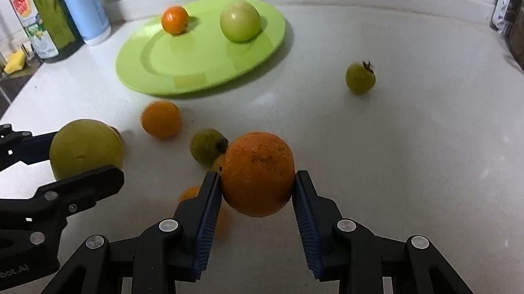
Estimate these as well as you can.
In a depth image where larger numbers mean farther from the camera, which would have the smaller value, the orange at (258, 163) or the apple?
the orange
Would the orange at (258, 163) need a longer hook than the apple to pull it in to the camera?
no
